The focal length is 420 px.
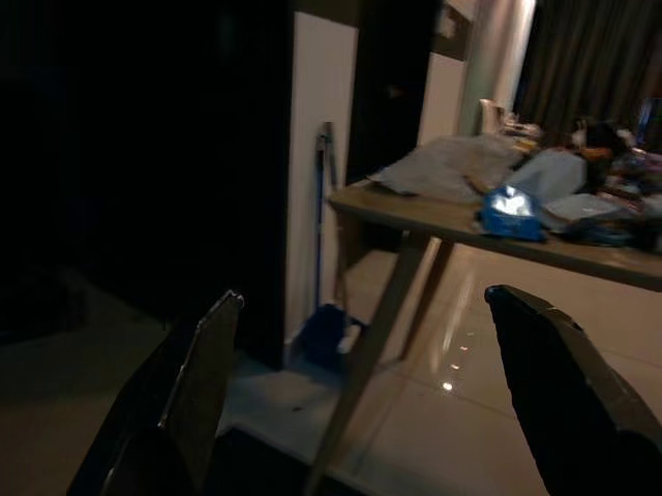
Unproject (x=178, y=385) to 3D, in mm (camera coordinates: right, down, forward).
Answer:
(-28, 24, 71)

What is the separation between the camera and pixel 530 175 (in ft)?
2.182

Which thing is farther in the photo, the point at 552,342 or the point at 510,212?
the point at 510,212

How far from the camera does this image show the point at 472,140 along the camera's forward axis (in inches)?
30.79

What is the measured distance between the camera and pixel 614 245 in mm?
567

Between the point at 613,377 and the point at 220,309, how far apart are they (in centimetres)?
7.8

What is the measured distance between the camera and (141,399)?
69 mm

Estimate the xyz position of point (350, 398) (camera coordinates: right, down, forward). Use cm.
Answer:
(2.4, 31.1, 84.7)

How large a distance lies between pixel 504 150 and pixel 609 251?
308mm

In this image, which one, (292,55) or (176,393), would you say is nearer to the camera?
(176,393)

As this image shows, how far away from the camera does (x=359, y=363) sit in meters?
0.827

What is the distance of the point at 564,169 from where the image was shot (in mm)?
662

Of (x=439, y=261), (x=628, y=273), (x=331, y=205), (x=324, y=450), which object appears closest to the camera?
(x=628, y=273)

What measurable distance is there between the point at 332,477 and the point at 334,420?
23.9 cm

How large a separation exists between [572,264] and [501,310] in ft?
1.587

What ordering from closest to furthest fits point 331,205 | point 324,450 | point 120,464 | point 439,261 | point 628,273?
point 120,464, point 628,273, point 331,205, point 324,450, point 439,261

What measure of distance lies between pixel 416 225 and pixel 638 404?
0.546 metres

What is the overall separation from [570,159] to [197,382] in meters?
0.729

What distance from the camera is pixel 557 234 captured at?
596 mm

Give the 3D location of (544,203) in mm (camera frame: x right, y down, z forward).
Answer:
(320, -65, 651)

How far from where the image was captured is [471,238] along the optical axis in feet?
1.878

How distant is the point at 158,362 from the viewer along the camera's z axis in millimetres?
76

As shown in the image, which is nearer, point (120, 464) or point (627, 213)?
point (120, 464)
